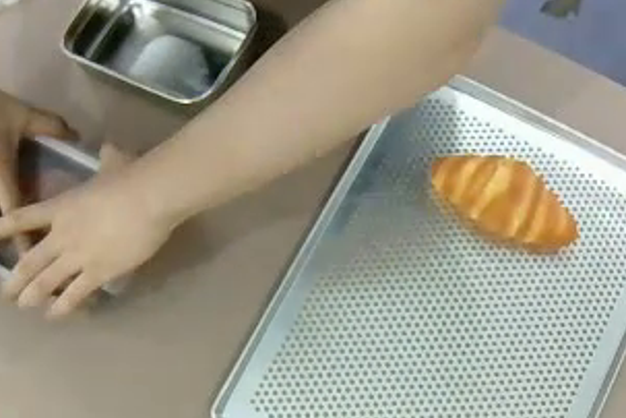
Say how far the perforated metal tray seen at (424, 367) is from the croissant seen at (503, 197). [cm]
16.5 centimetres

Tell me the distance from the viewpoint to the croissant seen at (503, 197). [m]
0.643 metres

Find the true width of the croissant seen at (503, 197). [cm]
7.3 centimetres

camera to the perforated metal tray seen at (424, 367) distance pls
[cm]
66.1 centimetres

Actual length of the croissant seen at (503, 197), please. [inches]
5.1 inches

